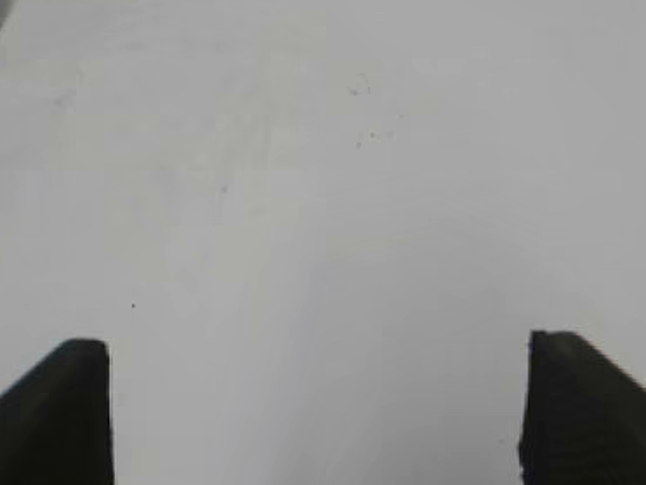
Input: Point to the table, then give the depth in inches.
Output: (x=466, y=98), 16.8 in
